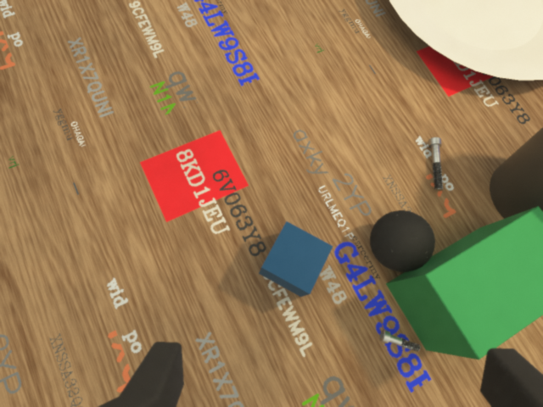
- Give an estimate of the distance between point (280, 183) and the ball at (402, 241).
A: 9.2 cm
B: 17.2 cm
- A: 9.2 cm
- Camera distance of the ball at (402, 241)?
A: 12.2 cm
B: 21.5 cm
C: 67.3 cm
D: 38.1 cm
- B: 21.5 cm
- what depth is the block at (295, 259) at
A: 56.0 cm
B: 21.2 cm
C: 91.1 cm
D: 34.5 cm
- B: 21.2 cm
